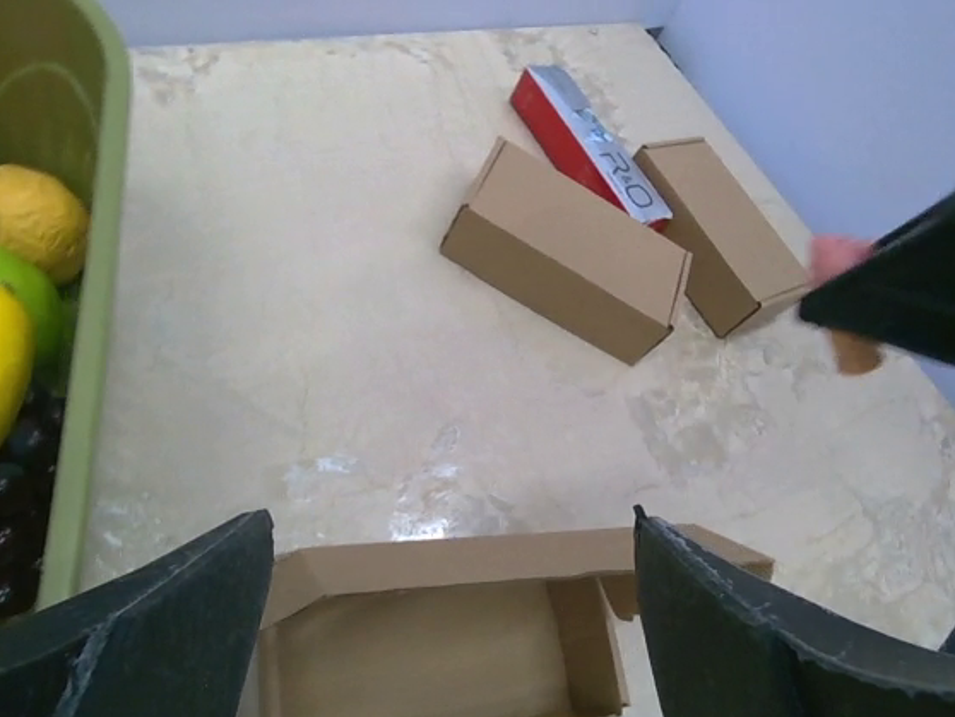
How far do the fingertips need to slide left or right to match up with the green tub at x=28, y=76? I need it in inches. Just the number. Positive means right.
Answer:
-8.0
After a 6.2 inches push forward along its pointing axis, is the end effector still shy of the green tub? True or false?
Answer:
true
